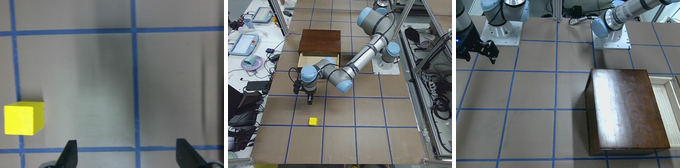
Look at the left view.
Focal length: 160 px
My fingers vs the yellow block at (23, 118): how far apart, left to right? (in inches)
Left by 7.0 inches
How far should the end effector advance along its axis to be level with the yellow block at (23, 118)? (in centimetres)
13.9 centimetres
